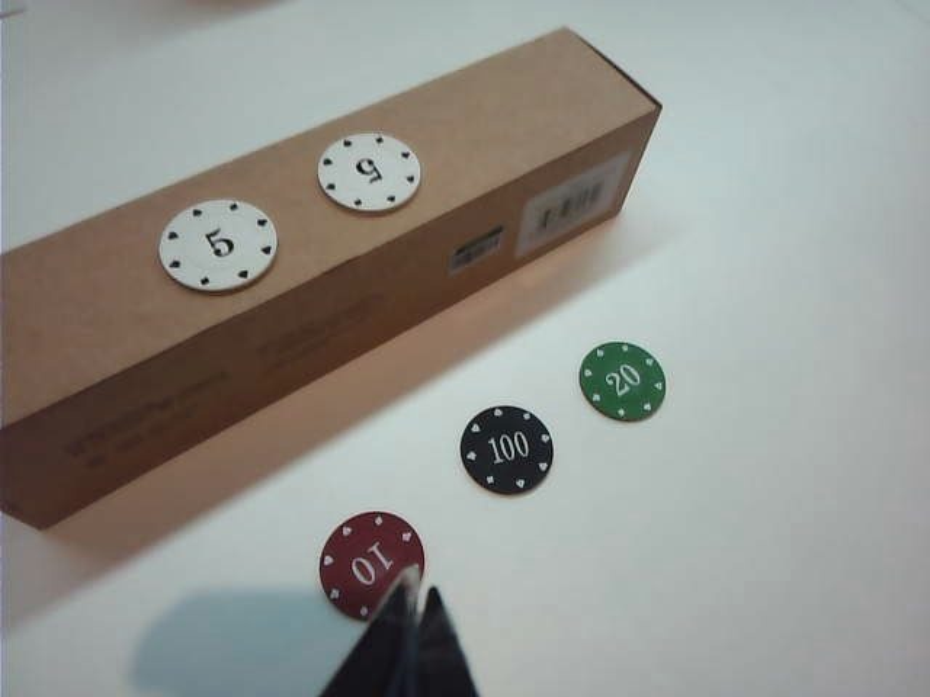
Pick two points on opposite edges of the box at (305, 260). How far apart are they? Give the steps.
Physical span ≈ 8.9 cm
Edges: (247, 156), (357, 354)
Span in the image = √((357 - 247)² + (354 - 156)²) = 227 px
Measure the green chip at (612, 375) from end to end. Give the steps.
Physical span ≈ 3.9 cm
Edges: (583, 361), (662, 401)
Span in the image = √((662 - 583)² + (401 - 361)²) = 89 px
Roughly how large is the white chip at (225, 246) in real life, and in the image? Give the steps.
Physical span ≈ 3.8 cm
Edges: (160, 246), (276, 246)
Span in the image = 276 - 160 = 116 px
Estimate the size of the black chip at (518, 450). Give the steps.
Physical span ≈ 3.8 cm
Edges: (461, 450), (552, 450)
Span in the image = 552 - 461 = 91 px
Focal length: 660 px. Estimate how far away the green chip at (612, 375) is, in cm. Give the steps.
Depth = focal length · physical span / span in the image = 660 · 3.9 / 89 = 28.9 cm
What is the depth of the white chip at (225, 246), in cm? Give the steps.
Depth = focal length · physical span / span in the image = 660 · 3.8 / 116 = 21.6 cm
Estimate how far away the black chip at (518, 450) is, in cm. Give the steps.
Depth = focal length · physical span / span in the image = 660 · 3.8 / 91 = 27.6 cm
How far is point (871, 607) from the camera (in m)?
0.257
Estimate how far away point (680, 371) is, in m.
0.300
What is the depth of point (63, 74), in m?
0.351
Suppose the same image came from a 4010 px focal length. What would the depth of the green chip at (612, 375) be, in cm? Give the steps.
Depth = focal length · physical span / span in the image = 4010 · 3.9 / 89 = 175.7 cm
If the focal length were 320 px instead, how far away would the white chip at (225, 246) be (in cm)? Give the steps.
Depth = focal length · physical span / span in the image = 320 · 3.8 / 116 = 10.5 cm
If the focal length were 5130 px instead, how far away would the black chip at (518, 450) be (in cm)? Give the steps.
Depth = focal length · physical span / span in the image = 5130 · 3.8 / 91 = 214.2 cm
